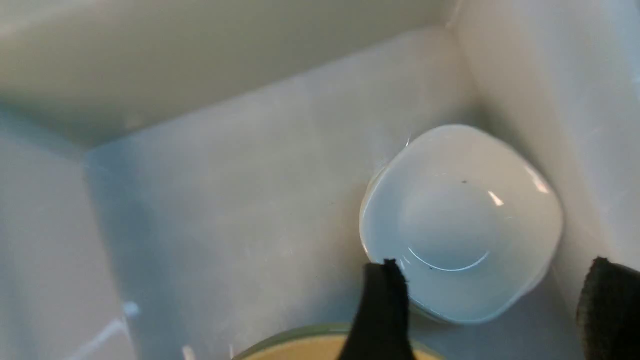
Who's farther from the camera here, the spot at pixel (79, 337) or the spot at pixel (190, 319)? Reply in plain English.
The spot at pixel (190, 319) is farther.
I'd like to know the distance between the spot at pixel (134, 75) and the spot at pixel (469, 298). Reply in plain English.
I'd say 28.8 cm.
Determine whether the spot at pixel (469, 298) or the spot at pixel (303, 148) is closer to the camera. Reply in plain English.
The spot at pixel (469, 298) is nearer the lens.
